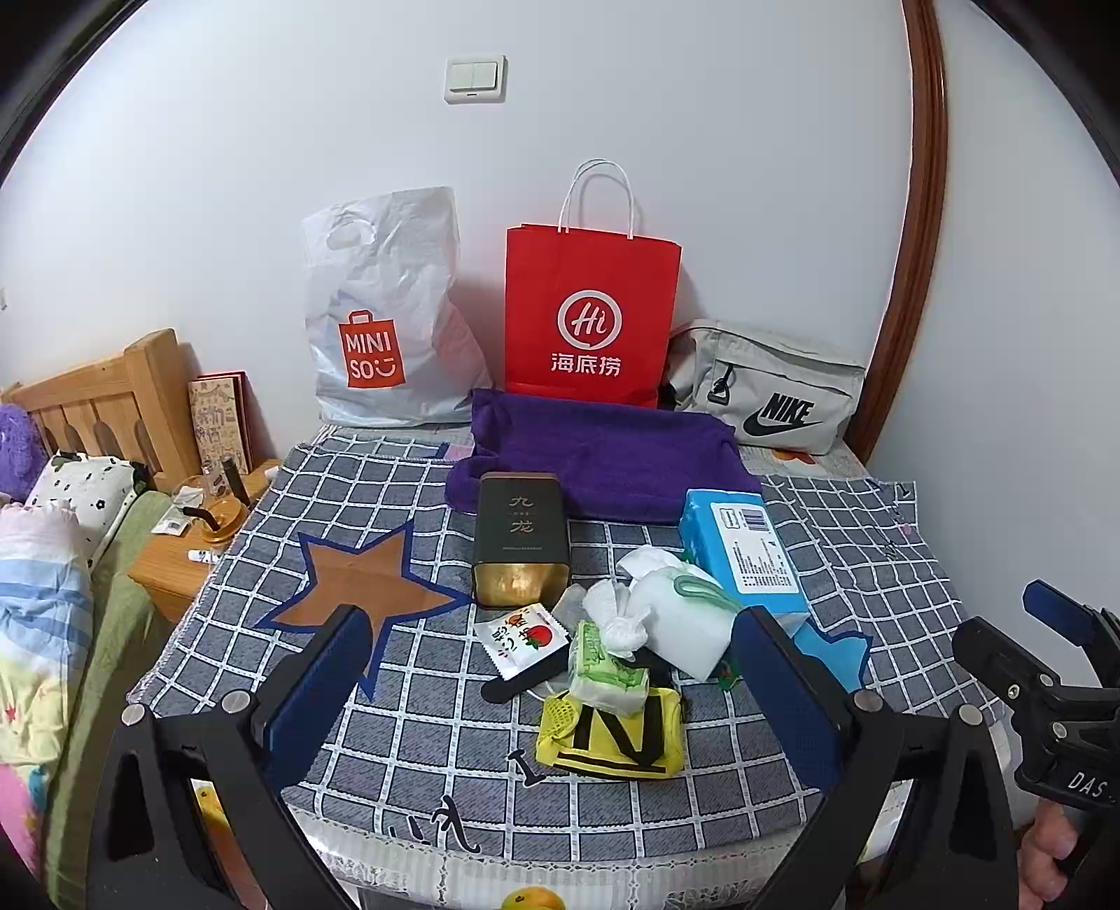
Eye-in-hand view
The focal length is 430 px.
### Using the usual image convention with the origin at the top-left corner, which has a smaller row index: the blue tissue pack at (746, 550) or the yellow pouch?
The blue tissue pack

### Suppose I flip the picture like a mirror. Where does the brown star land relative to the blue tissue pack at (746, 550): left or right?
Right

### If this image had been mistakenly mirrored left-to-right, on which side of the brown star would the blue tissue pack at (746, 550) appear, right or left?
Left

